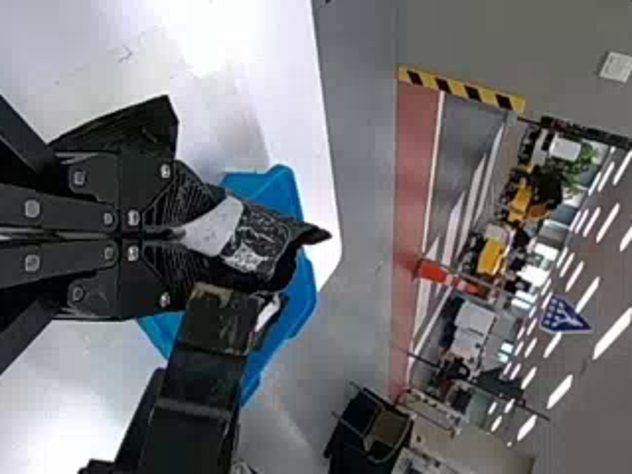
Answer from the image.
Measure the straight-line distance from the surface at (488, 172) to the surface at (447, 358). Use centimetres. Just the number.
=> 350.7
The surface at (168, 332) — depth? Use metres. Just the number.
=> 0.472
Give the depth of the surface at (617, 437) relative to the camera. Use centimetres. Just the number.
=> 394.2
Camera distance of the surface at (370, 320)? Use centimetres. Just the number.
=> 425.6
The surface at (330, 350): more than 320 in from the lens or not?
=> No.
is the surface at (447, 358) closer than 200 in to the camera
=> No.
